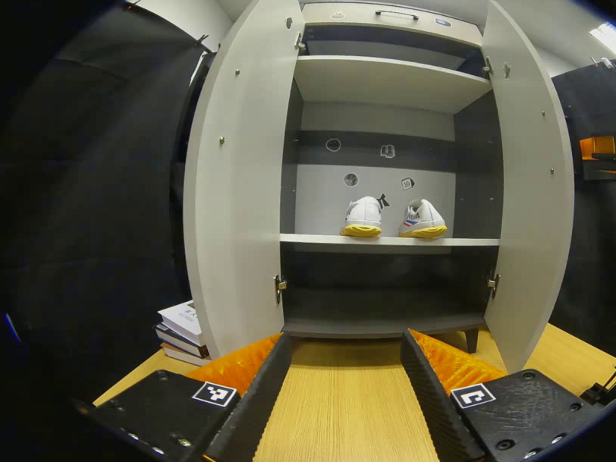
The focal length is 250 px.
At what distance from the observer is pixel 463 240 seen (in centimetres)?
45.1

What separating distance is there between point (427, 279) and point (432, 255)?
102 millimetres

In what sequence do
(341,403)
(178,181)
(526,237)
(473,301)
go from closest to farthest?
(526,237) < (341,403) < (473,301) < (178,181)

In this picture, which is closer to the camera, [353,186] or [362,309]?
[362,309]

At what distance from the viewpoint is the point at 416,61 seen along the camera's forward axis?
582 millimetres

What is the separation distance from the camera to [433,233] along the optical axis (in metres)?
0.44

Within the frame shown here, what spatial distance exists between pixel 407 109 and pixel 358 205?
0.52 metres

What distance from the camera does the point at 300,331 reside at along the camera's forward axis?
50.7 cm

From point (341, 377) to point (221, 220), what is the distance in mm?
497

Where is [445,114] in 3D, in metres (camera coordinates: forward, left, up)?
(0.655, -0.459, 0.474)

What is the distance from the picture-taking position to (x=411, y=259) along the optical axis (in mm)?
746

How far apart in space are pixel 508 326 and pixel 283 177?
662 millimetres

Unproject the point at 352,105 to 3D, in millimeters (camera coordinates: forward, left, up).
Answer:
(705, -129, 478)

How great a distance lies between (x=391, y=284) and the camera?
772 mm

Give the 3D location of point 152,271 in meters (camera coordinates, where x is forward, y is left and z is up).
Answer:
(0.832, 0.646, -0.184)

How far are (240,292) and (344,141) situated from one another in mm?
623

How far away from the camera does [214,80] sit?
0.21 metres

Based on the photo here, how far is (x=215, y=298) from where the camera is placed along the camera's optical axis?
0.27 m

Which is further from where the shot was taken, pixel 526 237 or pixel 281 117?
pixel 281 117

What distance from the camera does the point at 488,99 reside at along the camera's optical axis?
0.42m

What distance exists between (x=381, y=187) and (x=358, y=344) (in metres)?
0.56

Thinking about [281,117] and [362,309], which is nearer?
[281,117]

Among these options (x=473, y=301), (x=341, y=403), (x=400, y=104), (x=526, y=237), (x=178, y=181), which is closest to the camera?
(x=526, y=237)
